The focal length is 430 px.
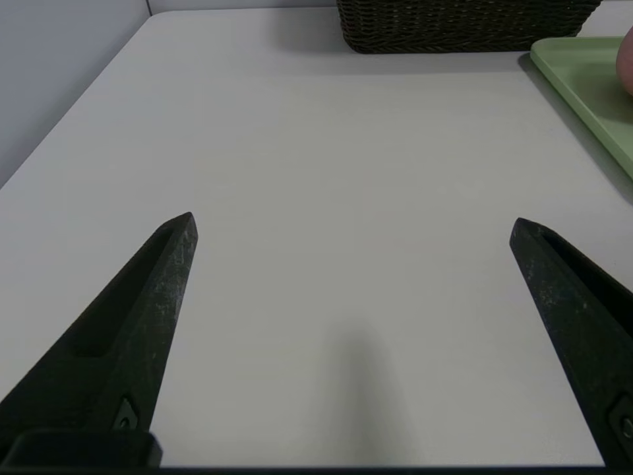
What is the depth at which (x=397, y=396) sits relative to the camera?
17.9 centimetres

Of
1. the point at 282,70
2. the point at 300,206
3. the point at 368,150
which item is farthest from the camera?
the point at 282,70

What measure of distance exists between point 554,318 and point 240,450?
0.13 meters

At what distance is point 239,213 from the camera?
0.27 metres

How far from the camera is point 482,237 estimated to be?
0.24 metres

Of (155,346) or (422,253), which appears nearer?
(155,346)

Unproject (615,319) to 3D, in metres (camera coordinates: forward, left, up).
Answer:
(0.084, -0.060, -0.016)

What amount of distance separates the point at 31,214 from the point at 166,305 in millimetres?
233

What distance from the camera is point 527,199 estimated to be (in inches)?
10.50

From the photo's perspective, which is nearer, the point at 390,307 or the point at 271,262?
the point at 390,307

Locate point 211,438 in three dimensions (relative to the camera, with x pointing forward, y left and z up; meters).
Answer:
(0.169, 0.042, -0.081)

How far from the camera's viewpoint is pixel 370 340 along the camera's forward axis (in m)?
0.20

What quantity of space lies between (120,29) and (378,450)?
516 millimetres

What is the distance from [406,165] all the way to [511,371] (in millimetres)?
159

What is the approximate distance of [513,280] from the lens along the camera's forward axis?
0.22m

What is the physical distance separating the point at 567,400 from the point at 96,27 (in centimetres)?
50.7

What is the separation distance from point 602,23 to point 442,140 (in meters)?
0.36

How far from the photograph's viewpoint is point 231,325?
8.19 inches

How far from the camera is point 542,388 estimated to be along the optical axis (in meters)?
0.18

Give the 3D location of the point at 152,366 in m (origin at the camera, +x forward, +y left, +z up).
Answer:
(0.088, 0.034, -0.027)

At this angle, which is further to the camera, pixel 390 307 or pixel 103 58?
pixel 103 58

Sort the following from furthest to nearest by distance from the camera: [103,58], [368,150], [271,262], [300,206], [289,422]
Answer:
[103,58] → [368,150] → [300,206] → [271,262] → [289,422]

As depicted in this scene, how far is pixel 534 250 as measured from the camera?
0.11m
